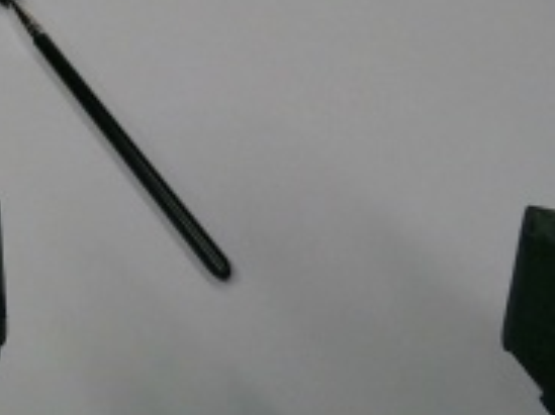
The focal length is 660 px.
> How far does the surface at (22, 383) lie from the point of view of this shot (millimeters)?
About 149 millimeters
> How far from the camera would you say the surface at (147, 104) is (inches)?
About 8.1 inches
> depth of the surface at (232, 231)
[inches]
About 7.0 inches
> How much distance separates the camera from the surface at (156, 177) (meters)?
About 0.184 meters
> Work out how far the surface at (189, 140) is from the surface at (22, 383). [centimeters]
About 8.5 centimeters
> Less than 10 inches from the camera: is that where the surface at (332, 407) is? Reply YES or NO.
YES
